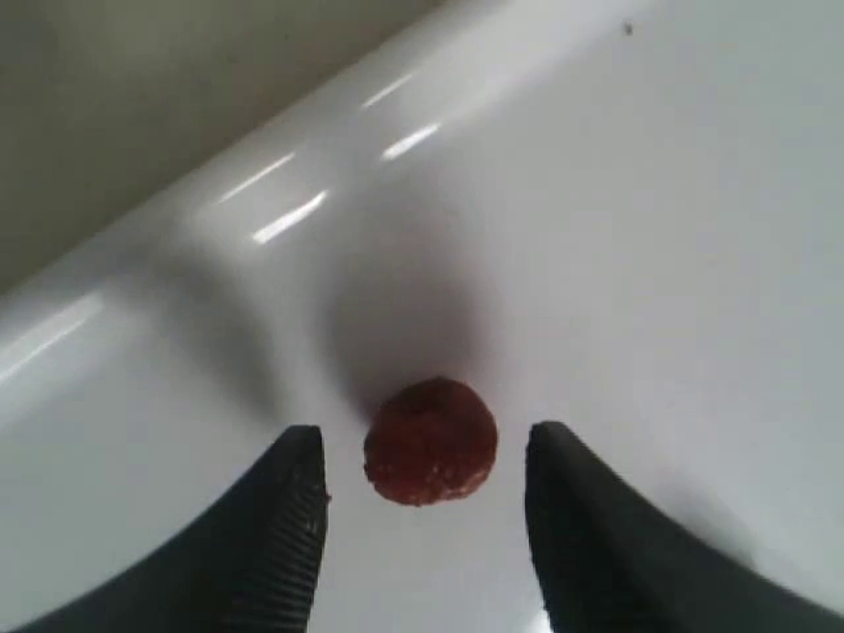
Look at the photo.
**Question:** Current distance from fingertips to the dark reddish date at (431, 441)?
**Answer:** 0.7cm

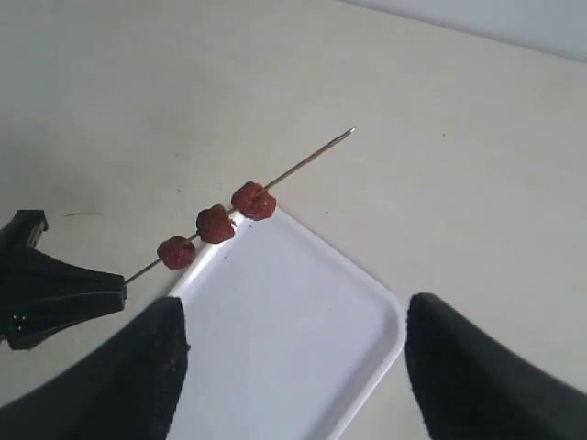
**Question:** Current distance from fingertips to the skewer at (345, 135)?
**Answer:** 32.3cm

